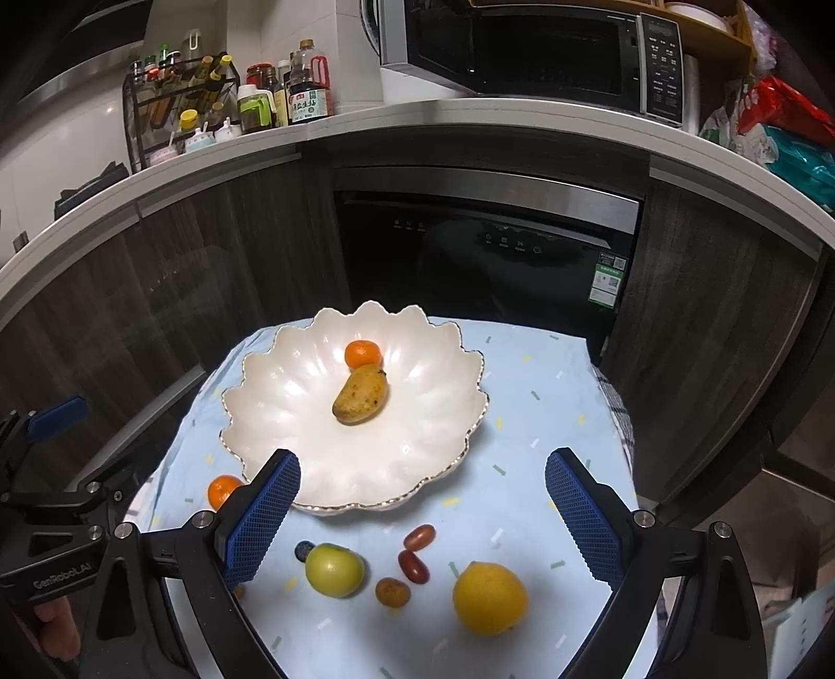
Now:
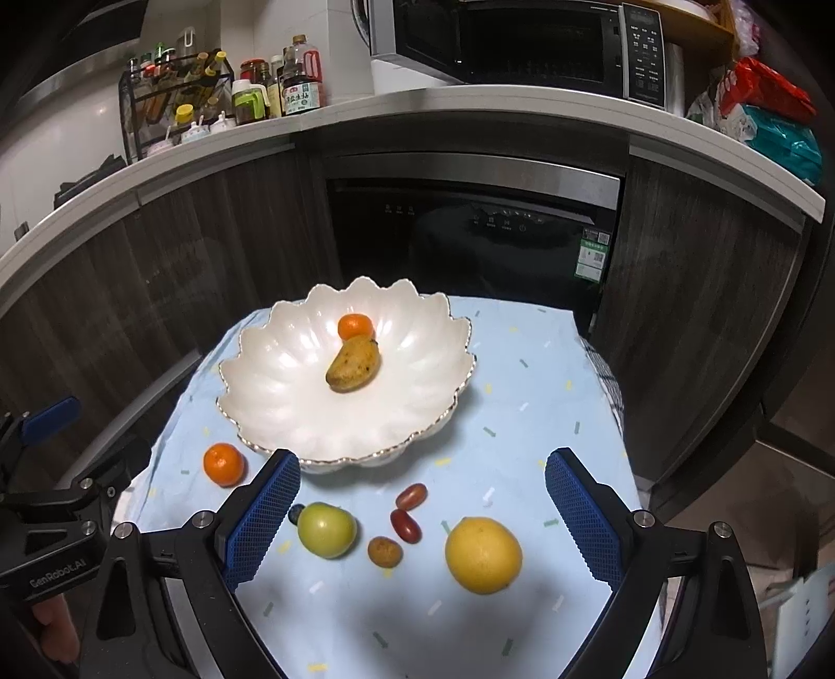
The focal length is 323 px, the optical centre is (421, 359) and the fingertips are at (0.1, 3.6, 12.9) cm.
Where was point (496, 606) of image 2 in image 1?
[501, 644]
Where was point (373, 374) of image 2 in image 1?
[381, 407]
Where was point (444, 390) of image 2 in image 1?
[455, 428]
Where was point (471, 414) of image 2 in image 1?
[481, 452]
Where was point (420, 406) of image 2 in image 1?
[429, 443]
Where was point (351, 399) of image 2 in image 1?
[358, 432]
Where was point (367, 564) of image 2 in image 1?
[374, 603]
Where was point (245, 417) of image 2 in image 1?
[249, 450]
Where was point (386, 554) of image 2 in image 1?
[394, 596]
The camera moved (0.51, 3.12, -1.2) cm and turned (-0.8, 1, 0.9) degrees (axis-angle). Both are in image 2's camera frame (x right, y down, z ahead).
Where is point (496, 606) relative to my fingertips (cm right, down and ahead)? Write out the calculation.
Same point in image 1: (501, 644)
Lens distortion: too large to triangulate
Estimated depth ≈ 18.8 cm
Right of the camera ≈ 5.7 cm
Down from the camera ≈ 18.8 cm
Offset = (right, down, depth) − fingertips = (5.7, 18.8, 18.8) − (0.1, 3.6, 12.9) = (5.6, 15.2, 5.9) cm
If I closed now, would that point be between the fingertips? no
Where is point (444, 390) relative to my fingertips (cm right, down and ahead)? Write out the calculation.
Same point in image 1: (455, 428)
Lens distortion: small
Without the rotation = (455, 428) rotated by (0.8, -1, -0.9) degrees = (450, 423)
Disparity in y = 423 − 390 = 33 px
Pixels from centre = 423 − 359 = 64 px
Depth = (focal length × move down − pixels from centre × move ahead) / disparity = (323 × 3.12 − 64 × (-1.2)) / 33 = (1007.76 − (-76.8)) / 33 = 1084.56 / 33 = 32.9 cm
Right of the camera = (x − centre x) × depth / focal length = (444 − 421) × 32.9 / 323 = 2.3 cm
Down from the camera = (y − centre y) × depth / focal length = (390 − 359) × 32.9 / 323 = 3.2 cm
Offset = (right, down, depth) − fingertips = (2.3, 3.2, 32.9) − (0.1, 3.6, 12.9) = (2.2, -0.4, 20.0) cm
If I closed now, would that point be between the fingertips? no
